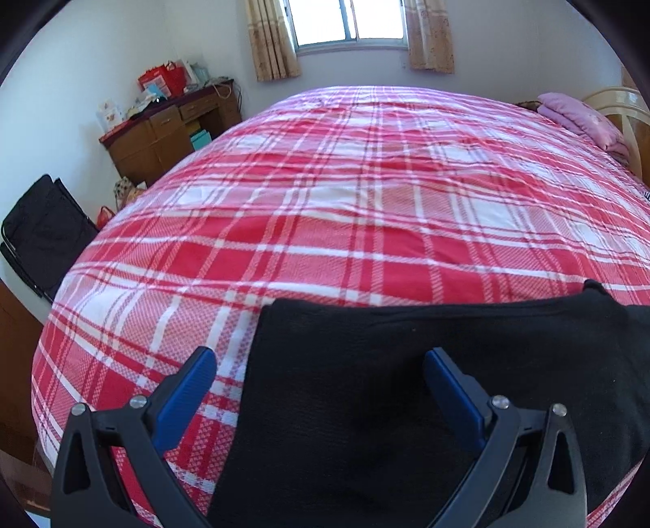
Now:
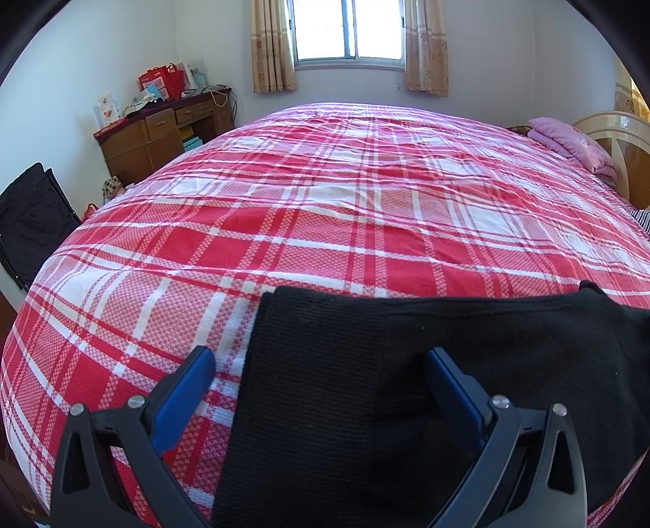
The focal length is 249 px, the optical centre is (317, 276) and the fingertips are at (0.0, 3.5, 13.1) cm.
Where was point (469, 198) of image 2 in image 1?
[473, 190]
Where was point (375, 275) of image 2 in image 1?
[371, 281]
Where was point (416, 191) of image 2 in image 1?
[417, 186]
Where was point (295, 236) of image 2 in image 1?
[296, 243]
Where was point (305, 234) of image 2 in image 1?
[306, 241]
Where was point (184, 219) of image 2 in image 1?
[191, 232]
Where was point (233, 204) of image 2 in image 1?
[236, 213]
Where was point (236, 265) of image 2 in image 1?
[240, 278]
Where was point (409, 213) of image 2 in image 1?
[410, 211]
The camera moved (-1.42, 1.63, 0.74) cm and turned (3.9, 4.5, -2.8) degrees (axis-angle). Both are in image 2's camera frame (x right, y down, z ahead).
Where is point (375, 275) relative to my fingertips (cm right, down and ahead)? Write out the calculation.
In image 1: (371, 281)
Lens distortion: small
Corrected for the turn = (371, 281) rotated by (-3.9, -4.5, 2.8) degrees = (350, 300)
Disparity in x = 350 - 375 = -25 px
Pixels from centre = 350 - 317 = 33 px
Depth = (focal length · move right - pixels from centre · move ahead) / disparity = (249 · (-1.42) - 33 · 0.74) / (-25) = (-353.58 - 24.42) / (-25) = -378 / (-25) = 15.1 cm
Right of the camera = (x - centre x) · depth / focal length = (375 - 317) · 15.1 / 249 = 3.5 cm
Down from the camera = (y - centre y) · depth / focal length = (275 - 276) · 15.1 / 249 = -0.1 cm
Offset = (right, down, depth) - fingertips = (3.5, -0.1, 15.1) - (0.0, 3.5, 13.1) = (3.5, -3.6, 2.0) cm
Between the fingers? no
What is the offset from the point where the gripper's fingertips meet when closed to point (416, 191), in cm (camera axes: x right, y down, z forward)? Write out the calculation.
In image 1: (417, 186)
Lens distortion: noticeable, but triangulation still works here
Corrected for the turn = (417, 186) rotated by (-3.9, -4.5, 2.8) degrees = (397, 211)
Disparity in y = 211 - 191 = 20 px
Pixels from centre = 211 - 276 = -65 px
Depth = (focal length · move down - pixels from centre · move ahead) / disparity = (249 · 1.63 - (-65) · 0.74) / 20 = (405.87 - (-48.1)) / 20 = 453.97 / 20 = 22.7 cm
Right of the camera ≈ 10.0 cm
Down from the camera ≈ -8.6 cm
Offset = (right, down, depth) - fingertips = (10.0, -8.6, 22.7) - (0.0, 3.5, 13.1) = (10.0, -12.1, 9.6) cm
Between the fingers? no
